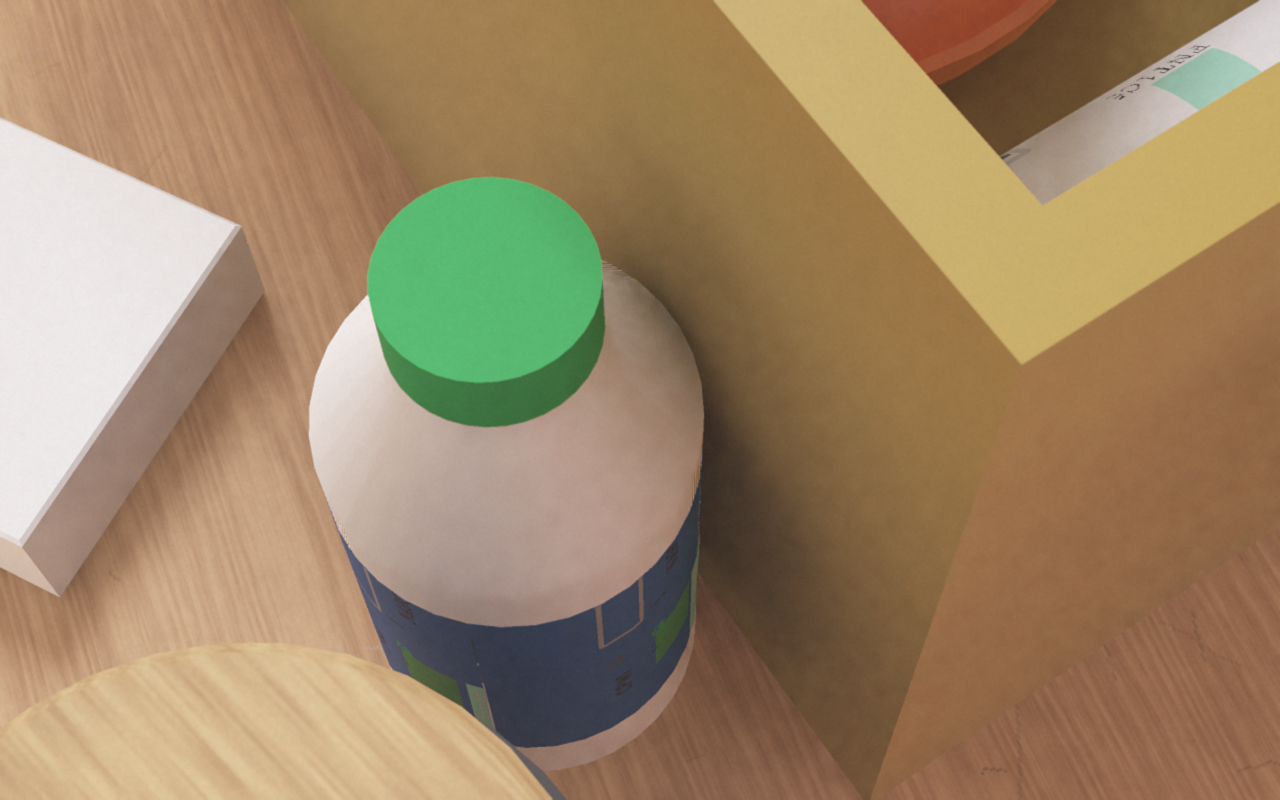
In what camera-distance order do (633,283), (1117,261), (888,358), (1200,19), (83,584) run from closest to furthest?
(1117,261)
(888,358)
(633,283)
(83,584)
(1200,19)

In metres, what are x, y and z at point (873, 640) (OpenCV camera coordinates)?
(0.035, 0.036, 0.298)

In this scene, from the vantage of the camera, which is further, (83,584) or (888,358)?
(83,584)

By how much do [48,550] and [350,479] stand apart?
105mm

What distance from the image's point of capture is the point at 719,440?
0.31 m

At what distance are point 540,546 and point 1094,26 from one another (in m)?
0.21

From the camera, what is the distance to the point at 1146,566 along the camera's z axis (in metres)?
0.33

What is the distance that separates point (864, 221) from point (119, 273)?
0.20 metres

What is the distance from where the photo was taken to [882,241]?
21.7 centimetres

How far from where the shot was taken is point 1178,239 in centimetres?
20.8

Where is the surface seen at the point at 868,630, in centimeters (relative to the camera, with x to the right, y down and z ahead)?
(3.4, 3.4, 29.8)

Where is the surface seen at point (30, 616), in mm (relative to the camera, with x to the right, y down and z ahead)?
(-112, 40, 372)

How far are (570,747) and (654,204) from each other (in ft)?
0.36

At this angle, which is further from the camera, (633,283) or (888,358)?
(633,283)

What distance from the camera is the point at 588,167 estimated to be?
29.8 cm

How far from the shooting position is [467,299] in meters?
0.26

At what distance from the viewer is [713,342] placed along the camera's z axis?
0.29 metres

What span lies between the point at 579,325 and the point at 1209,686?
0.550ft

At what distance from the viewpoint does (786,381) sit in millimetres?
270

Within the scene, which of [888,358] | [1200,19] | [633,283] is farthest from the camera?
[1200,19]

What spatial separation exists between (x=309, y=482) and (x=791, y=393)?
14.1cm

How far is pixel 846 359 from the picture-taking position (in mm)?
245

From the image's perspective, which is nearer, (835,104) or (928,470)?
(835,104)
